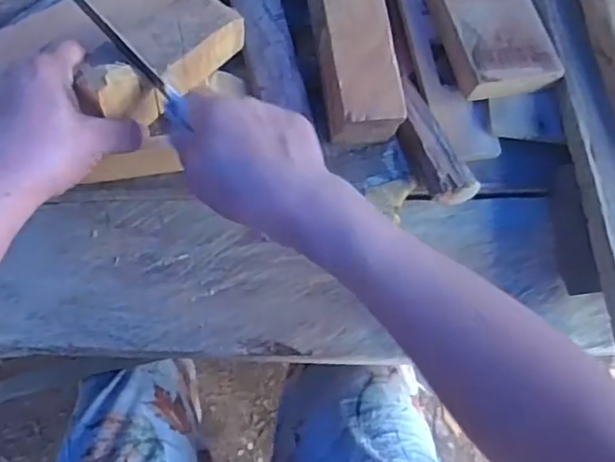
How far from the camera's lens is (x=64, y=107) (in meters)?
0.352

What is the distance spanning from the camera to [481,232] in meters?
0.502

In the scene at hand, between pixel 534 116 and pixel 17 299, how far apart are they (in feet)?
1.386

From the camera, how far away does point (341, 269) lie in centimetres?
31.7

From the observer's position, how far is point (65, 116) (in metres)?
0.350

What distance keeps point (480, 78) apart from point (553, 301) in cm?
17.8

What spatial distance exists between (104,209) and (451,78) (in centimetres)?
30.1

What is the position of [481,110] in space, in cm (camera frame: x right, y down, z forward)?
(14.0, -9.8, 49.8)

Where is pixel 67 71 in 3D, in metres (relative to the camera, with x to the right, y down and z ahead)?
(-0.146, -0.097, 0.358)

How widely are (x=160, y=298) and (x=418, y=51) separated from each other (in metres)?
0.297

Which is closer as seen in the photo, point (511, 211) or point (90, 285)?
point (90, 285)

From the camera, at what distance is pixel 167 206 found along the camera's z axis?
47.3cm

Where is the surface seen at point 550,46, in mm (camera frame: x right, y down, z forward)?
(197, -152, 499)

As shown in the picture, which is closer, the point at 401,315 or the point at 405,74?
the point at 401,315

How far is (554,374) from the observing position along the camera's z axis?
29.5cm

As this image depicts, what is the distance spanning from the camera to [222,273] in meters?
0.468

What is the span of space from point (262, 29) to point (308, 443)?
350 mm

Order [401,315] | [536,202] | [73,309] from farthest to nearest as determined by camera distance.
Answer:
[536,202], [73,309], [401,315]

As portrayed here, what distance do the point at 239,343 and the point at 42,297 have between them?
14.8 centimetres

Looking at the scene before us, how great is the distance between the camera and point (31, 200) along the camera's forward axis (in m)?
0.328

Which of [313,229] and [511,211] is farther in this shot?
[511,211]

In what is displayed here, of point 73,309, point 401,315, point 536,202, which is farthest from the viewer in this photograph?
point 536,202

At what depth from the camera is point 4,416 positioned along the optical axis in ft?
3.377
